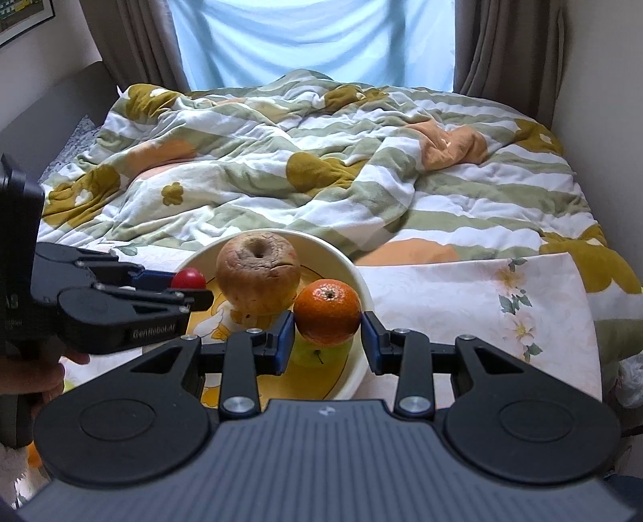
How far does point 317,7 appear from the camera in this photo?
97.0cm

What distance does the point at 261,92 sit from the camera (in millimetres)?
994

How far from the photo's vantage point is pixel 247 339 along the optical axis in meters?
0.093

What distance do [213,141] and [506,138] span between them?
0.841m

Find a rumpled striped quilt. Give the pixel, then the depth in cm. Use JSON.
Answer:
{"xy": [322, 160], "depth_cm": 63.8}

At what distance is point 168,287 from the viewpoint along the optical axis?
0.208 metres

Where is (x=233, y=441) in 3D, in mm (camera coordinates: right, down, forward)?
(-17, 36, 45)

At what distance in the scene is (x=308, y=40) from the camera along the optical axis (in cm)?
109.6

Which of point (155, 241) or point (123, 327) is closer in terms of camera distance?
point (123, 327)

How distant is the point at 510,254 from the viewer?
41.6 centimetres

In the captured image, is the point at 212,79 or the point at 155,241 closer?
the point at 155,241

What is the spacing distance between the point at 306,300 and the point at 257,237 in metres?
0.116

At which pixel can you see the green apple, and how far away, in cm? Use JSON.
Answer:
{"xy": [318, 353], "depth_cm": 19.5}

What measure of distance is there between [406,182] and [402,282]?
0.380 meters

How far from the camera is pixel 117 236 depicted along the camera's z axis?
62.2 centimetres

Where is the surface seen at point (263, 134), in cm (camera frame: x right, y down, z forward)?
(-16.9, -30.6, 76.2)

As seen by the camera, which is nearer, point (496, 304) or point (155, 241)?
point (496, 304)

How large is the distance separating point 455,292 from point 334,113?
2.604ft

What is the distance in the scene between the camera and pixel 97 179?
740 millimetres

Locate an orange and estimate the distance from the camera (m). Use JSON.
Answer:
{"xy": [328, 312], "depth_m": 0.132}

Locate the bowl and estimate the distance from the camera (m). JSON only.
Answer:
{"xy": [354, 273], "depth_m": 0.239}
